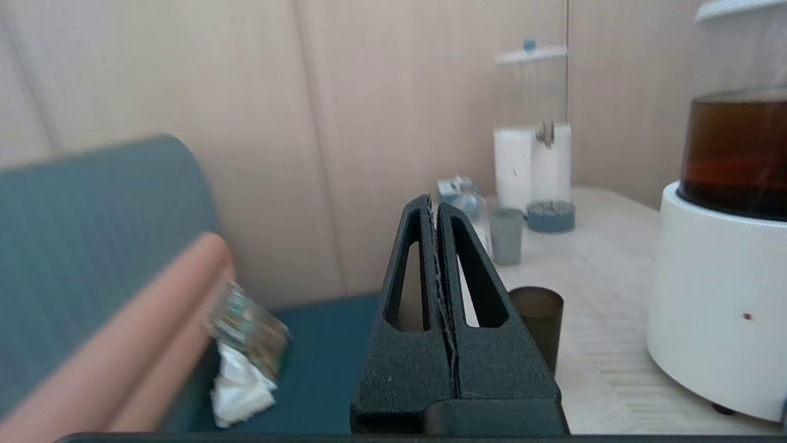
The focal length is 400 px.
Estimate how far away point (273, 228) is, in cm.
139.3
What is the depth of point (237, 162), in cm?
129.7
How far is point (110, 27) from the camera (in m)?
1.11
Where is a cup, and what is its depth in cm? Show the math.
Pixel: (506, 219)
Edges: (506, 208), (506, 265)
Apparent span = 265 - 208 = 57 px
Real span ≈ 12.8 cm
Distance from the camera = focal length * real span / apparent span = 400 * 12.8 / 57 = 89.8 cm
